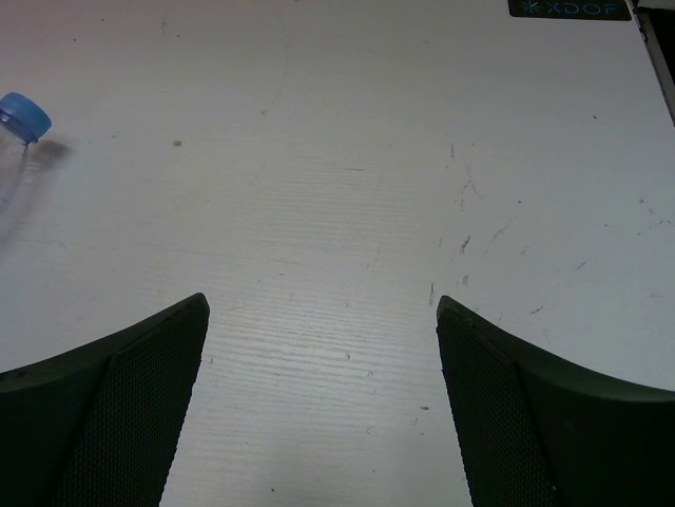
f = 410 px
The picture puts the blue cap located at (21, 114) at a depth of 29.1cm.
The left/right gap between the gripper fingers and the blue cap located at (21, 114) measures 22.1cm left.
